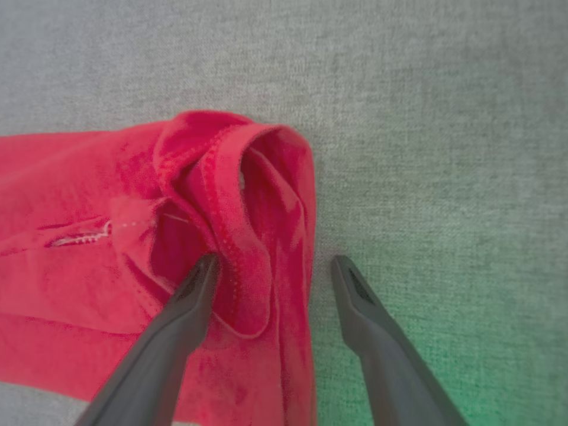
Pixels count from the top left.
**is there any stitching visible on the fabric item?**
yes, there is

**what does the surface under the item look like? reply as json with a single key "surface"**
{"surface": "plain grey-green, fabric-like"}

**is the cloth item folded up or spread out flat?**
folded up

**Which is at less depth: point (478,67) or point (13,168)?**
point (478,67)

